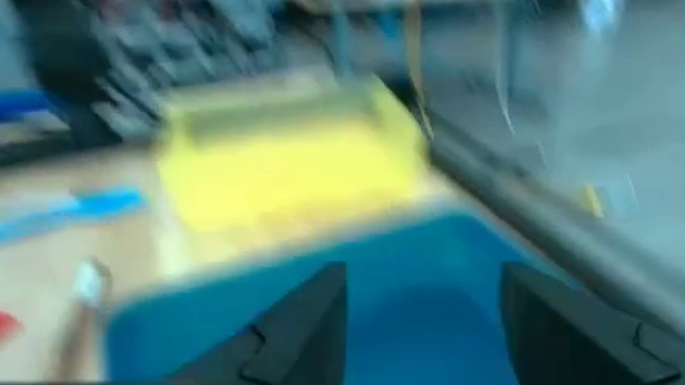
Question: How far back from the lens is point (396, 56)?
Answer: About 3.61 m.

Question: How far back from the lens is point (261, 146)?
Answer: About 0.64 m.

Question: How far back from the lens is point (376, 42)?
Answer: About 3.60 m.

